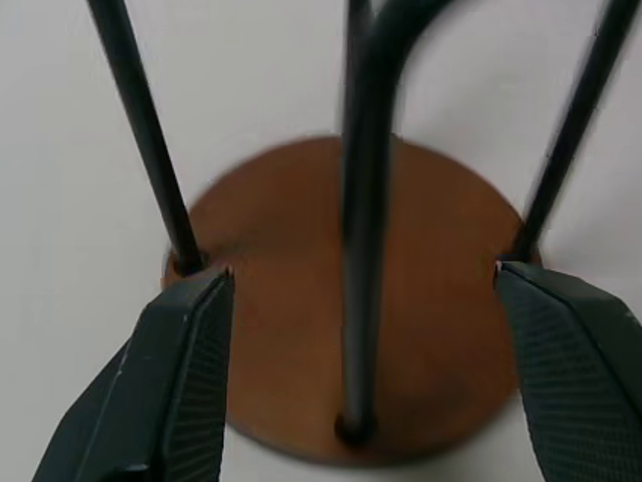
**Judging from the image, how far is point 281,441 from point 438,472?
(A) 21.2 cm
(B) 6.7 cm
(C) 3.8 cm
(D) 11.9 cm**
(C)

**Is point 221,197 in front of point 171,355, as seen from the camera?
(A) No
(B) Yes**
(A)

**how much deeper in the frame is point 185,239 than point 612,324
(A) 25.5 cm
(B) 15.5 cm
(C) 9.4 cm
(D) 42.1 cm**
(C)

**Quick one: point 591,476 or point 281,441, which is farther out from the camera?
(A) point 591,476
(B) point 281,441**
(B)

